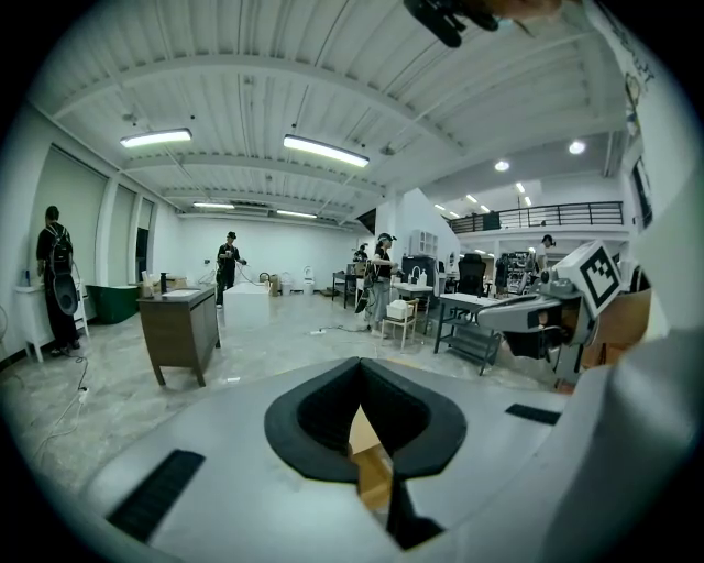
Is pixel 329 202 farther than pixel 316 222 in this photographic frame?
No

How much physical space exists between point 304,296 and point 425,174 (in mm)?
4674

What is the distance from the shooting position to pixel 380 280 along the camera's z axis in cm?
232.9

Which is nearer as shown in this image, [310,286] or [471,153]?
[471,153]

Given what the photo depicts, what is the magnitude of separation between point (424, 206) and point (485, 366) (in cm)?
434.3

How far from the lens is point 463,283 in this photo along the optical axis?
8.959 feet

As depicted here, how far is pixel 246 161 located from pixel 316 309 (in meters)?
3.35

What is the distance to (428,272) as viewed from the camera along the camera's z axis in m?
2.80

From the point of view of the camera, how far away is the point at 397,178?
2998 millimetres

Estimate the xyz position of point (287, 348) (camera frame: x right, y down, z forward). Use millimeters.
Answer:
(-868, 873, 1913)

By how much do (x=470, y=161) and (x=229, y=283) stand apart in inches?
195.87

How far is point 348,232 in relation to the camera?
19.694 ft

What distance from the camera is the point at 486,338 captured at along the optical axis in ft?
5.33

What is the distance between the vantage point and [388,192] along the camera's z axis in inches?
130.49

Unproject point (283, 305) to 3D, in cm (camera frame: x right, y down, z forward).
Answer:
(-184.6, 66.2, 394.9)

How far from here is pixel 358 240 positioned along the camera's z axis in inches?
235.20

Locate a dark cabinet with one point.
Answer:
(182, 330)

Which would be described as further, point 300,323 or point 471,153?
point 300,323
